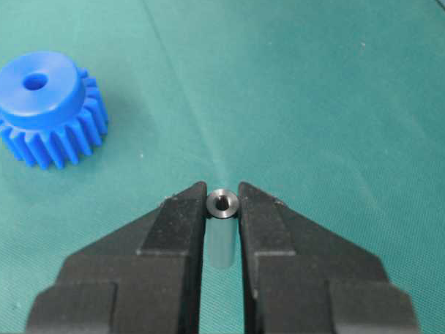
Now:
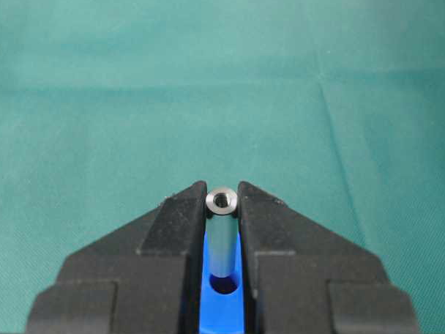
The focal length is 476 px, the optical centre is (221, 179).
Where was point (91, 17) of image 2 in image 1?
out of view
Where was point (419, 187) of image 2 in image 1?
[215, 16]
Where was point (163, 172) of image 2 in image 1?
[1, 47]
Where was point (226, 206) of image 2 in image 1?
moved
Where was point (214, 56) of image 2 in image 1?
out of view
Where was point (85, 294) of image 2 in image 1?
on the gripper
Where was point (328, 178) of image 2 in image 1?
[141, 25]
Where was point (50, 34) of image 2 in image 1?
out of view
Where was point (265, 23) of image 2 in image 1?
out of view
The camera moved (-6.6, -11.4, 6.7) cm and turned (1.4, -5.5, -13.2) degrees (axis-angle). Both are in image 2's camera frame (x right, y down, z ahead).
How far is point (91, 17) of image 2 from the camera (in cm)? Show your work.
Same point in image 1: out of view, so can't triangulate
Depth by eye ≈ 37.3 cm
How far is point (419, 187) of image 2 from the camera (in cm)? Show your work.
Same point in image 1: (215, 16)
Lens distortion: small
With the camera's turn undone = (215, 16) rotated by (-1.4, 5.5, 13.2) degrees = (296, 36)
Parallax in y = 36 - 187 = -151 px
Pixels from centre = 36 - 179 = -143 px
Depth = (focal length · move down - pixels from centre · move ahead) / parallax = (476 · (-11.4) - (-143) · 6.7) / (-151) = (-5426.4 - (-958.1)) / (-151) = -4468.3 / (-151) = 29.6 cm
